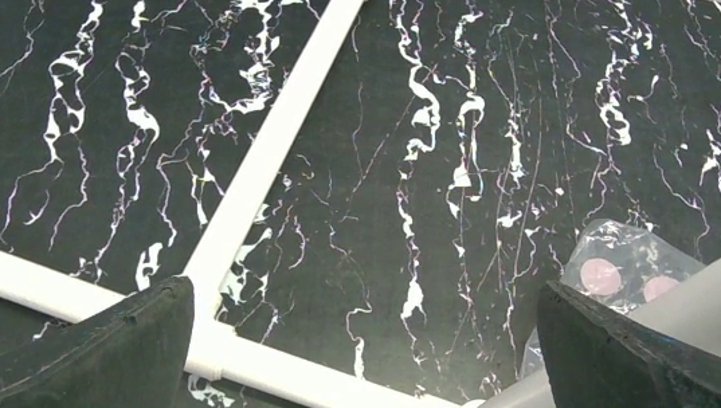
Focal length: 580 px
If you stretched a string from point (200, 224) straight to point (249, 171), how long would it be? Roughly is fine. Answer in a sentence. -> I'd say 0.05 m.
how far is it point (399, 179) to point (690, 376)
Roughly is fine. Tell me briefly. -> Somewhere around 0.36 m.
how much deeper in the frame is point (249, 171) than point (690, 376)
Roughly is fine. Answer in a sentence. -> Point (249, 171) is farther by 0.32 m.
how far point (620, 220) from point (482, 231)
Roughly is fine. Tell me briefly. -> Approximately 0.12 m.
Report the depth value at point (620, 220). Roughly is fine. Answer in a sentence. -> Its depth is about 0.45 m.
